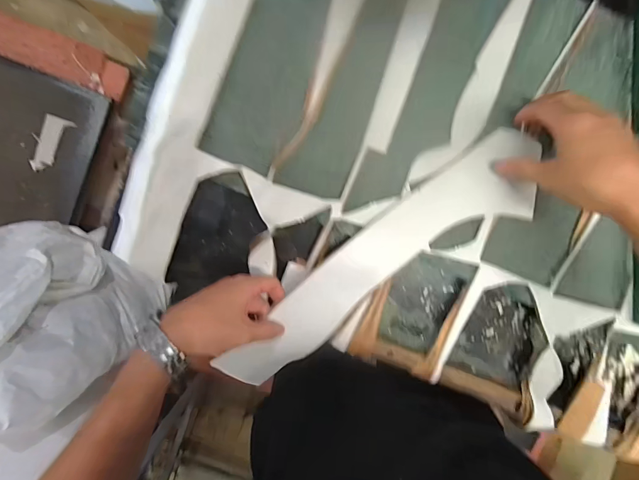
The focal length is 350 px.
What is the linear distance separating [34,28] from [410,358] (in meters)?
1.67

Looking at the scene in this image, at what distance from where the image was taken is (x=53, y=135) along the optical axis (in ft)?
4.19

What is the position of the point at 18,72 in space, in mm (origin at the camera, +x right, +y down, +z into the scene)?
(-1240, -691, 1456)

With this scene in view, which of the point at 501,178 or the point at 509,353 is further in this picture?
the point at 509,353

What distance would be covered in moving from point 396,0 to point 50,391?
3.712 ft

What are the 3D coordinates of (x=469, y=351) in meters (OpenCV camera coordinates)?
(0.203, 0.151, 0.479)

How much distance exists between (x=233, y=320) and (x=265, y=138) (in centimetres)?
21.7

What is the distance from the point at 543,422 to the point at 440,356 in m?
0.16

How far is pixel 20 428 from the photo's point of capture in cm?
82.2

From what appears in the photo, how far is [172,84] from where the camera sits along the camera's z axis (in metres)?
0.41

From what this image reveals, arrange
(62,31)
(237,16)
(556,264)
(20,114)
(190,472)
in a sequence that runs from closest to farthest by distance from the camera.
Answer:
(237,16) → (556,264) → (20,114) → (62,31) → (190,472)

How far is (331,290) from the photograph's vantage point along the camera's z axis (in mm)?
434

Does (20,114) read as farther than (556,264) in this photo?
Yes

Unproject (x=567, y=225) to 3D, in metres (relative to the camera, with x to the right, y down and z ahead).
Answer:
(0.308, -0.018, 0.438)

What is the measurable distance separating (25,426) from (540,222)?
1147mm

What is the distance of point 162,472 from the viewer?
5.062 ft

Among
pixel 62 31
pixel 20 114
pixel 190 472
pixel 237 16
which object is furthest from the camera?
pixel 190 472

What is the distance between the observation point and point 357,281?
1.436ft

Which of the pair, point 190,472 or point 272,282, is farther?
point 190,472

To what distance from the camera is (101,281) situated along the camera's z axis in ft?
3.65

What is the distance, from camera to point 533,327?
474 millimetres

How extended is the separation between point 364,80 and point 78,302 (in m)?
1.01

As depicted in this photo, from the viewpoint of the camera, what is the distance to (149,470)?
155.1cm
